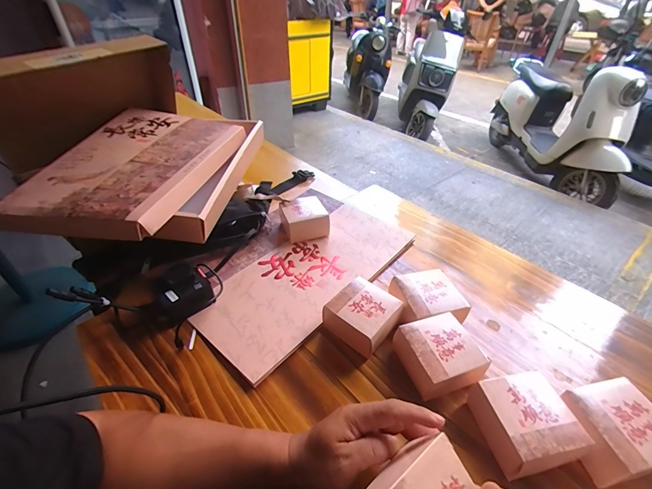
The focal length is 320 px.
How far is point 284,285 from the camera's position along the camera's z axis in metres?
0.577

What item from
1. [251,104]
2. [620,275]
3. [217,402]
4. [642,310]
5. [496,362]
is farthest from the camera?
[251,104]

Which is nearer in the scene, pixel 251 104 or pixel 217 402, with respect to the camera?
pixel 217 402

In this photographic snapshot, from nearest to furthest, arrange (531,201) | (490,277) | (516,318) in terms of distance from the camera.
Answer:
(516,318) → (490,277) → (531,201)

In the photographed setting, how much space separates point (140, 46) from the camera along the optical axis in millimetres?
694

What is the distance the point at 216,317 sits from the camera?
52.2 centimetres

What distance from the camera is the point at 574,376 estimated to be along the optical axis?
454mm

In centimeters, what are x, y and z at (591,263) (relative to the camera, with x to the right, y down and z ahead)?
(151.9, 10.7, 185.4)

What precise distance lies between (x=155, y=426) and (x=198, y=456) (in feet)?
0.183

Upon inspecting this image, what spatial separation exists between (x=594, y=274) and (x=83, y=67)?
90.74 inches

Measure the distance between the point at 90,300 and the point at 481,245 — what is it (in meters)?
0.700

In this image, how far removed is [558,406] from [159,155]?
0.742 meters

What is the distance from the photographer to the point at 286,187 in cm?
87.4

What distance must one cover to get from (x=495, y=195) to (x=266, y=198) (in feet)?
7.260

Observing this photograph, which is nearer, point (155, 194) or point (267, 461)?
point (267, 461)

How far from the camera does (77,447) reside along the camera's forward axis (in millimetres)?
288

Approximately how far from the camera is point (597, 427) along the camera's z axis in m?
0.350

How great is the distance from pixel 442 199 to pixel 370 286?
208.1cm

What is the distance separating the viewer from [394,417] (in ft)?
0.982

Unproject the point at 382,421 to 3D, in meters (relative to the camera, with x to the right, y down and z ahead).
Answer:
(0.052, 0.165, 0.302)

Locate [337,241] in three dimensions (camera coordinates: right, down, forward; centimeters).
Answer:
(2.5, -0.7, 68.0)

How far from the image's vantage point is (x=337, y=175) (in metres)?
2.684

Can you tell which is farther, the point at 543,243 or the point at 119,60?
the point at 543,243
